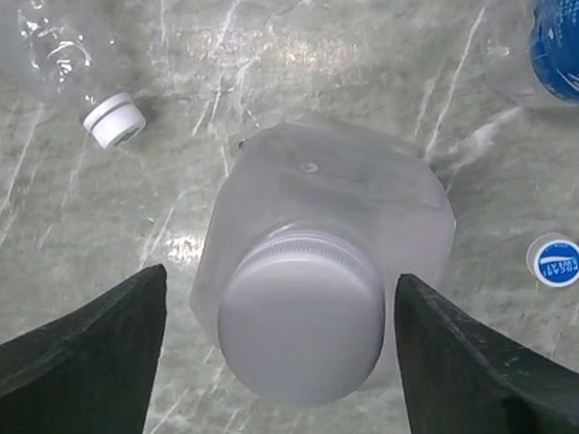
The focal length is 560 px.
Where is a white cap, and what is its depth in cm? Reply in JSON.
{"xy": [300, 323], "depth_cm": 12.8}
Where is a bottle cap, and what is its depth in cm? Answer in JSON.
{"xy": [554, 256], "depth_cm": 32.8}
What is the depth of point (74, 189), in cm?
37.1
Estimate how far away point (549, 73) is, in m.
0.22
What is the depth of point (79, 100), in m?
0.32
